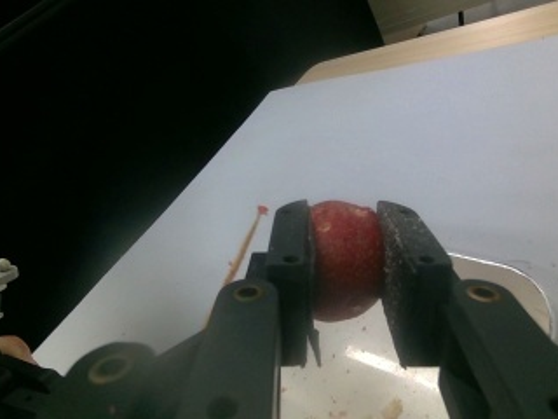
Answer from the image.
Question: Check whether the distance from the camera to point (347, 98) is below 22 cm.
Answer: no

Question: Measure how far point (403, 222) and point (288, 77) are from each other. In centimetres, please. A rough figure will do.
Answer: 121 cm

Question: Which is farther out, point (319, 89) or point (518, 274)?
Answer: It would be point (319, 89).

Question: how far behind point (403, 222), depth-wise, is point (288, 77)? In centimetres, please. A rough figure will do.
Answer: 113 cm behind.

